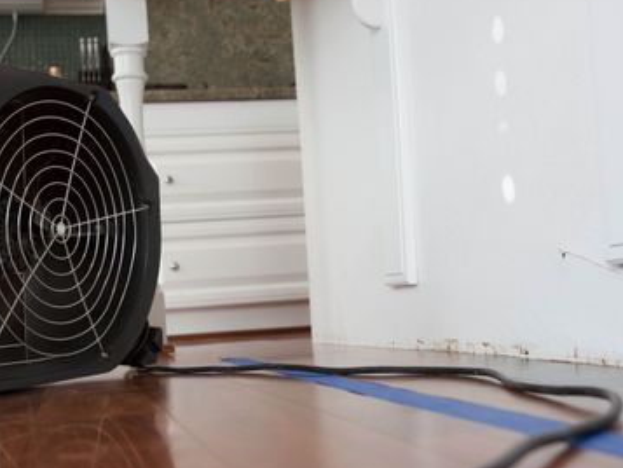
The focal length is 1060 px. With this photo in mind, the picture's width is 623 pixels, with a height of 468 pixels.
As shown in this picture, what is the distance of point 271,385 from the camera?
3.84 ft

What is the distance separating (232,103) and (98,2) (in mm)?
942

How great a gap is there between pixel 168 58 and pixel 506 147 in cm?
289

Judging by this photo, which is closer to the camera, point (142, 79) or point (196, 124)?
point (142, 79)

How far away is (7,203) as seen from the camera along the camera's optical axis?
1.18m

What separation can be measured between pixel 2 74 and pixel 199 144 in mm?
2244

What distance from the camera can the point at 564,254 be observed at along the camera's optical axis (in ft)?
3.89

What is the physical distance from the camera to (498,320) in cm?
138

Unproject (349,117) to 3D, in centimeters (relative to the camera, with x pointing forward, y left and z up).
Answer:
(205, -7, 22)

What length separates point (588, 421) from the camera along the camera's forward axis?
0.63m

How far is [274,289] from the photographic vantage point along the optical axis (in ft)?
11.3

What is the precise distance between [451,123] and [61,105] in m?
0.55

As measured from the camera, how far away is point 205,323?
11.2 ft

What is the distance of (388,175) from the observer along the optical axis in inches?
70.6

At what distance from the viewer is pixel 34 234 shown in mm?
1267

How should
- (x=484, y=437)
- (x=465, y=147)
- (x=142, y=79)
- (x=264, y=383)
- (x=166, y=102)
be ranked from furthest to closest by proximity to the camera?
(x=166, y=102) → (x=142, y=79) → (x=465, y=147) → (x=264, y=383) → (x=484, y=437)

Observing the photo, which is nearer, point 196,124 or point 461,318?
point 461,318

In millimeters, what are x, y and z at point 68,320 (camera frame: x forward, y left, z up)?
(1313, 304, -108)

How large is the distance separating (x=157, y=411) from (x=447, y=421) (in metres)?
0.32

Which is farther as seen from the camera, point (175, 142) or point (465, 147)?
point (175, 142)

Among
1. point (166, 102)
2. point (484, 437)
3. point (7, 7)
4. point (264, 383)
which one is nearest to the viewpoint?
point (484, 437)

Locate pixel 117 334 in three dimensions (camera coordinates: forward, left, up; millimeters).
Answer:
(1335, 247, -128)

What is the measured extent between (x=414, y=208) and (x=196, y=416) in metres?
0.87
